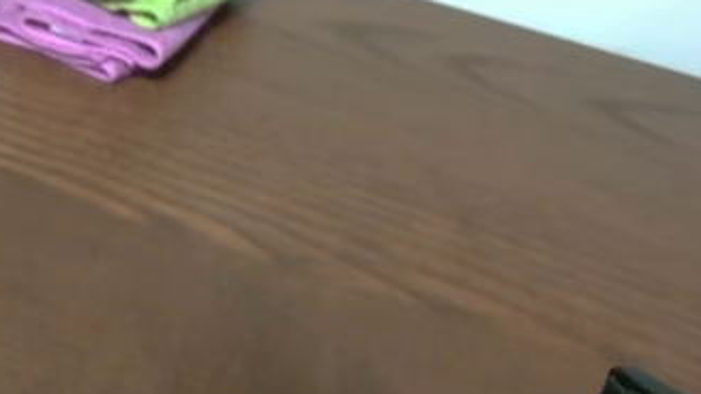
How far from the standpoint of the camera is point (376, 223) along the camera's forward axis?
0.371 metres

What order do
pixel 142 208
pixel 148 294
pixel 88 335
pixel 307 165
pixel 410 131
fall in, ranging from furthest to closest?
pixel 410 131
pixel 307 165
pixel 142 208
pixel 148 294
pixel 88 335

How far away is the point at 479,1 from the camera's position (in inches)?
24.34

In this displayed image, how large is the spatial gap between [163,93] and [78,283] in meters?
0.155

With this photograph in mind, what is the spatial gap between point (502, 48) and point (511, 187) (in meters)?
0.185

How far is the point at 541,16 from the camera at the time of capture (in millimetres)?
621

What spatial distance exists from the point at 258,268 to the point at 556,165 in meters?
0.225

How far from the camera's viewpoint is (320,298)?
0.322 metres

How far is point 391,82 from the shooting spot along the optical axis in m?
0.486

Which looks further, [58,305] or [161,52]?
[161,52]

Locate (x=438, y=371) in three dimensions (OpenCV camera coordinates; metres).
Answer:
(0.036, 0.075, 0.310)

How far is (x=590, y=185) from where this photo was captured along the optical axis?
45.2cm

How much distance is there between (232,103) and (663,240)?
26.5 centimetres

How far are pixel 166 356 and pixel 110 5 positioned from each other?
23.6 centimetres

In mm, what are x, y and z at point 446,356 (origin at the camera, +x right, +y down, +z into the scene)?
(41, 70, 318)

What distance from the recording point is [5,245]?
29.2 centimetres

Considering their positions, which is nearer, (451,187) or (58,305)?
(58,305)

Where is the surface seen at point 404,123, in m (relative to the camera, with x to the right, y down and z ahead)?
(0.033, -0.048, 0.452)

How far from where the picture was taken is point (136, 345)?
0.276 metres

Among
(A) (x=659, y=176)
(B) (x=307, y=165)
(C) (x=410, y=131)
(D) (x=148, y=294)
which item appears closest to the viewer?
(D) (x=148, y=294)

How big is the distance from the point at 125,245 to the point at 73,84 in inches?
5.17

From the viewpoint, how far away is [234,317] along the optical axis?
30.0cm

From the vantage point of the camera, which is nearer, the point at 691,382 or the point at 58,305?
the point at 58,305
